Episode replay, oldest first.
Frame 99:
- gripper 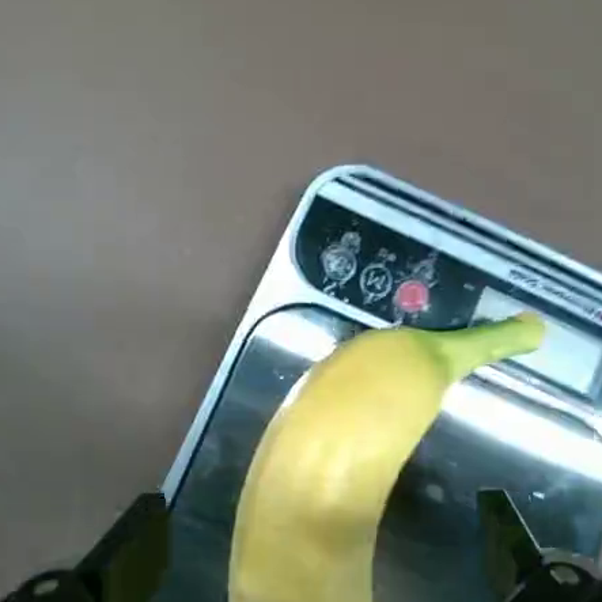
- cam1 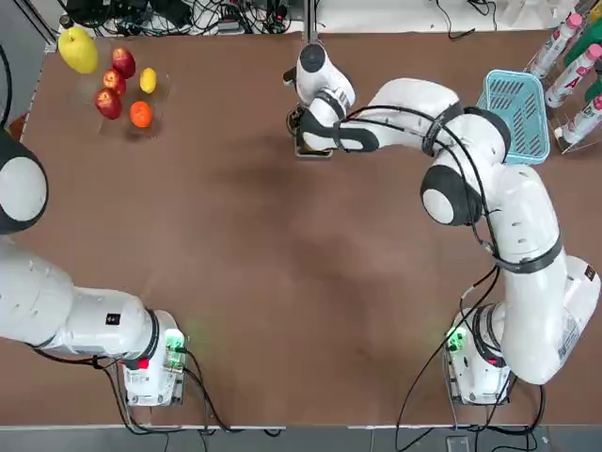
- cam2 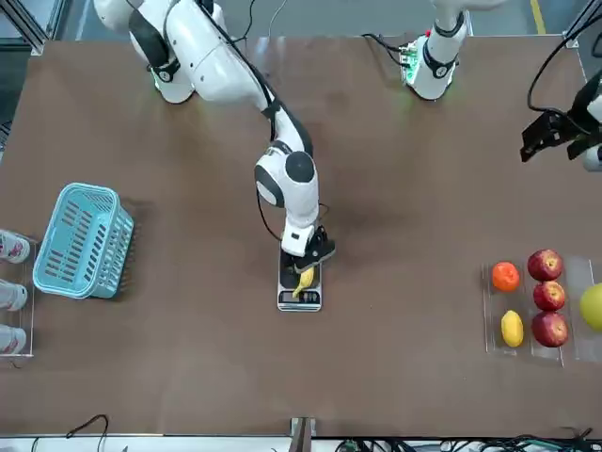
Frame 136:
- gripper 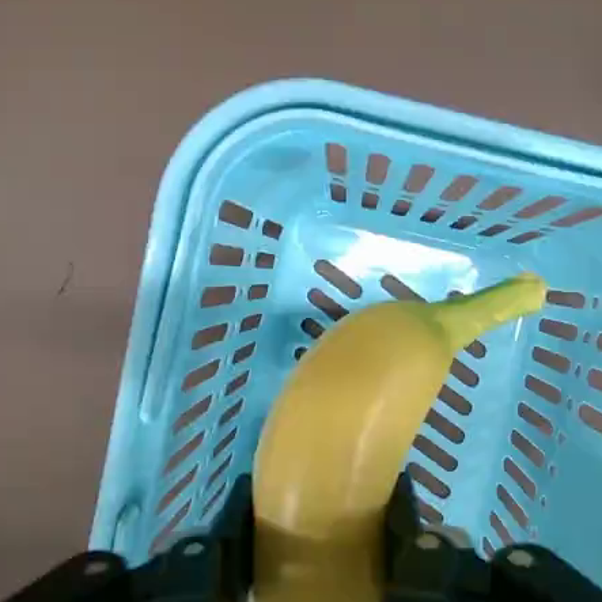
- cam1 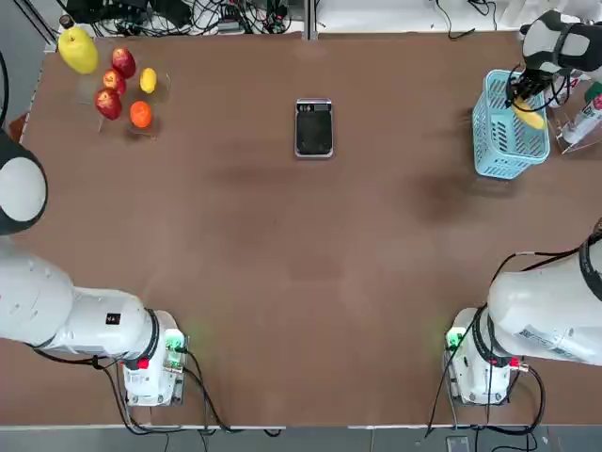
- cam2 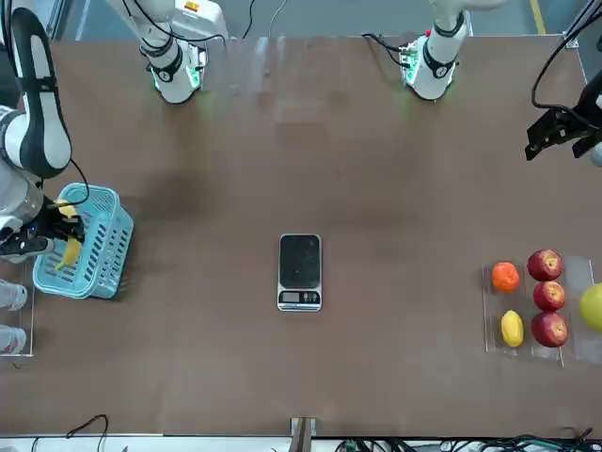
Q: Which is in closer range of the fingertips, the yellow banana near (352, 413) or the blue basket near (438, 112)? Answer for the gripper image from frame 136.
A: the yellow banana
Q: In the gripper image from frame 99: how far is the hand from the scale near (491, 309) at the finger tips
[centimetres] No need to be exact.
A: about 9 cm
